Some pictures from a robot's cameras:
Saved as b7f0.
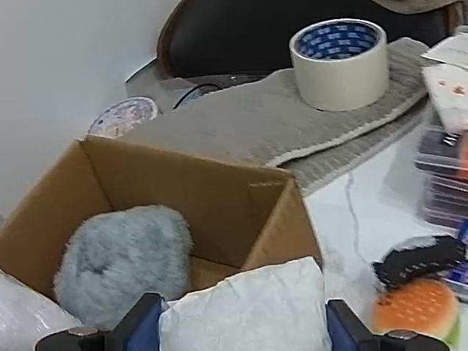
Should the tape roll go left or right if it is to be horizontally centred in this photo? left
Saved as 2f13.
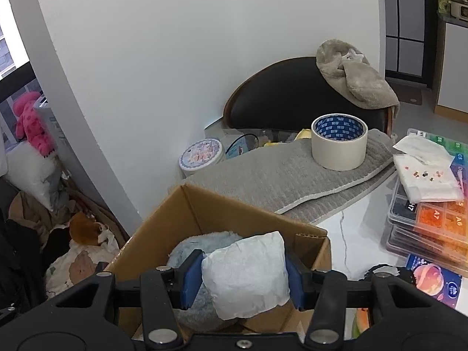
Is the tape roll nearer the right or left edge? right
